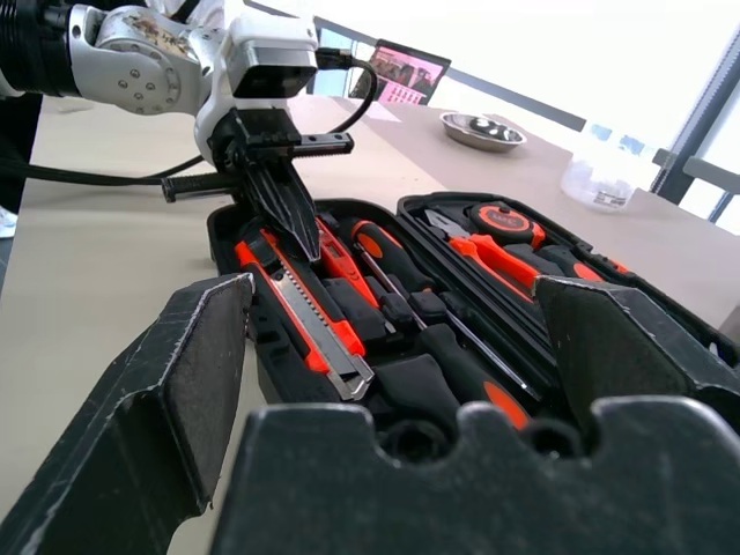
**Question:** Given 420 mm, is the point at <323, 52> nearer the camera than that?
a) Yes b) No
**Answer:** a) Yes

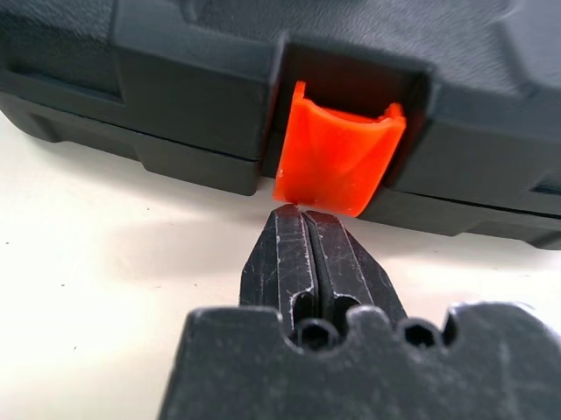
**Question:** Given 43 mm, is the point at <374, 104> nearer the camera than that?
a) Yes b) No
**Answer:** b) No

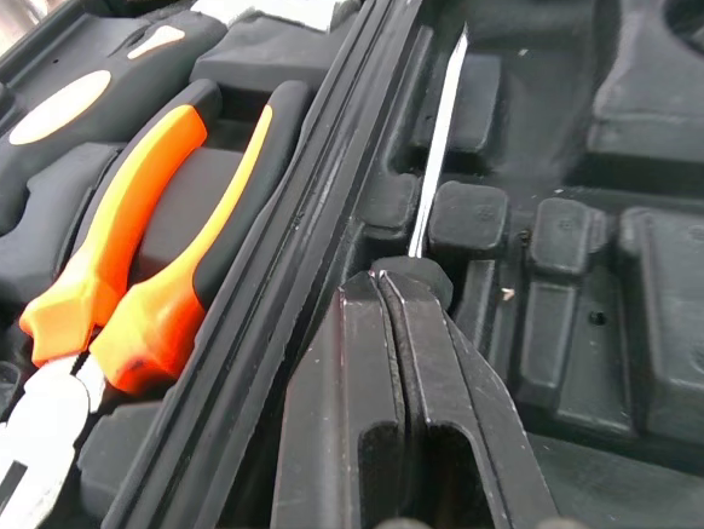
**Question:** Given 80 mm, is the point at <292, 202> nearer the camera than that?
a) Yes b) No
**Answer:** b) No

